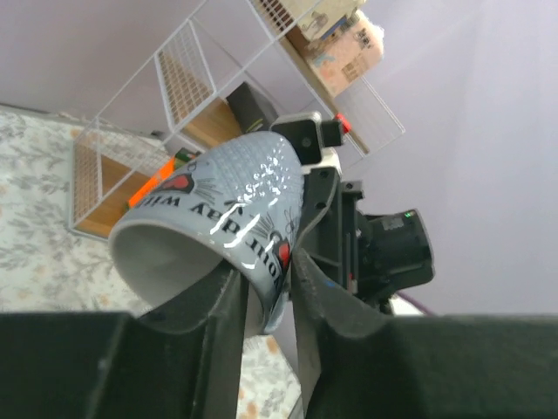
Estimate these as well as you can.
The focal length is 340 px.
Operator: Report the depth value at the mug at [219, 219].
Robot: 0.112 m
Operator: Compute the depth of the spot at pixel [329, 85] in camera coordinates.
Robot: 0.567 m
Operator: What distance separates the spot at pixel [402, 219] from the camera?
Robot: 0.315 m
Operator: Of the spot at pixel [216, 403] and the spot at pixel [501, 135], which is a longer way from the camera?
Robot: The spot at pixel [501, 135]
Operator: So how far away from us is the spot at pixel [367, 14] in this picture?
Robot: 0.717 m
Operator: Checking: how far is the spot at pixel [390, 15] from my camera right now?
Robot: 0.702 m
